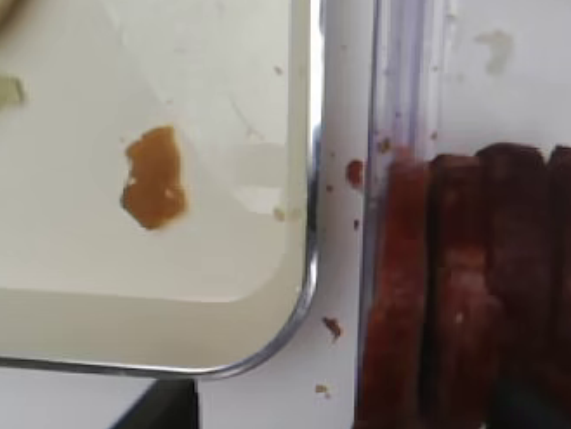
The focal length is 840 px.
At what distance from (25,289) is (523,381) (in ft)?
0.441

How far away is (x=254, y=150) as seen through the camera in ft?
0.686

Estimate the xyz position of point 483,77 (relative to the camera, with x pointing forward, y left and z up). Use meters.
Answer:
(0.198, -0.047, 0.032)

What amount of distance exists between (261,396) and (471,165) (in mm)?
95

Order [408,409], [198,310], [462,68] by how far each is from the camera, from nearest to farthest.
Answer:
[408,409] < [462,68] < [198,310]

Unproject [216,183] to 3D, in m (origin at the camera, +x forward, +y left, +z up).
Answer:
(0.212, 0.017, 0.008)

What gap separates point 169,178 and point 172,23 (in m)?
0.038

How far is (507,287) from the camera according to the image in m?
0.151

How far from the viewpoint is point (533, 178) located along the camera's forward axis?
6.26 inches

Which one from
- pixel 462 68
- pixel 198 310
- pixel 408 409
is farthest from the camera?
pixel 198 310

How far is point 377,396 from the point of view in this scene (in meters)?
0.146

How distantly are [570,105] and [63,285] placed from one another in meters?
0.136

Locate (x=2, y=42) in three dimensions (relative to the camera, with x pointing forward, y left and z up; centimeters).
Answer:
(21.3, 6.8, 4.2)

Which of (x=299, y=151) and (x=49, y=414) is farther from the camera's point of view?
(x=49, y=414)

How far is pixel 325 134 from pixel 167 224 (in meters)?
0.046

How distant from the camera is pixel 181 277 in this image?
220 millimetres

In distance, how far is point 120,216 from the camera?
0.219m

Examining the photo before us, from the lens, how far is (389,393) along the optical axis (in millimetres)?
146

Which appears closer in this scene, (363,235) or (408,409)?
(408,409)

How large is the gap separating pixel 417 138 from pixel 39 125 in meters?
0.094

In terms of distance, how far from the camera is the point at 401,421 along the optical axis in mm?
148

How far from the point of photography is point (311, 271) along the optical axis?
0.192 metres

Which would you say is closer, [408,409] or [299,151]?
[408,409]
